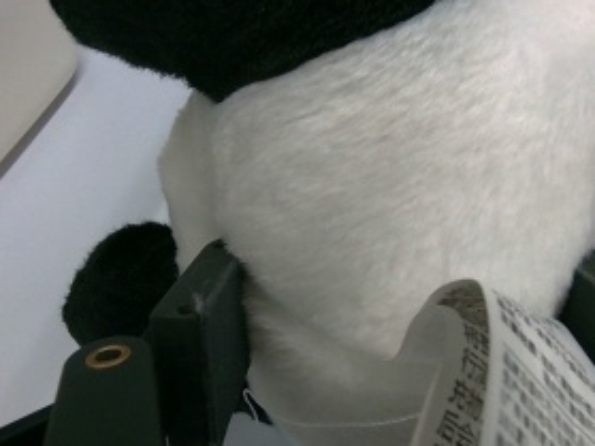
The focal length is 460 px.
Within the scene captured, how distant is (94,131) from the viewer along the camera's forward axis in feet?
0.909

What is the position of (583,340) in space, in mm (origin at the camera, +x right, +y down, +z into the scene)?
(51, 21, 77)

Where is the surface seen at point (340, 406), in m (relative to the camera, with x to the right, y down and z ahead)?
(0.008, 0.035, 0.087)

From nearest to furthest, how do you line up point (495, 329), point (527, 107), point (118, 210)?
1. point (495, 329)
2. point (527, 107)
3. point (118, 210)

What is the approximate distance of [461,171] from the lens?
0.250 ft

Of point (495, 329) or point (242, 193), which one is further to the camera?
point (242, 193)

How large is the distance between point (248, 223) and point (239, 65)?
3.5cm

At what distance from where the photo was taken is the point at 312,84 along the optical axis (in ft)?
0.320

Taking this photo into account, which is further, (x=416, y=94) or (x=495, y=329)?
(x=416, y=94)

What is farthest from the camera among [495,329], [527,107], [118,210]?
[118,210]

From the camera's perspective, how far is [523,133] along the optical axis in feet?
0.251

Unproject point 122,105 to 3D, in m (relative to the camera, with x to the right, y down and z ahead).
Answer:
(-0.102, -0.069, 0.287)

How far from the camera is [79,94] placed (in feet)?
0.953

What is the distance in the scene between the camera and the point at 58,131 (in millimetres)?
277

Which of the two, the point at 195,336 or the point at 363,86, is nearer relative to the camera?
the point at 195,336

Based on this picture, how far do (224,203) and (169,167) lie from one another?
3.0 cm

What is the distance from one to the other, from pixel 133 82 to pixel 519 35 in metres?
0.253

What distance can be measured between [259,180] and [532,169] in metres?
0.054

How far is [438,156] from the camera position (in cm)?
7.6

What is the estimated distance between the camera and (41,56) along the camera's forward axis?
0.260 m

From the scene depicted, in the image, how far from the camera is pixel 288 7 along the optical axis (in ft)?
0.303

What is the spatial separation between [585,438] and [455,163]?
0.045 metres

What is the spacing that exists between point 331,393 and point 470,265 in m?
0.036
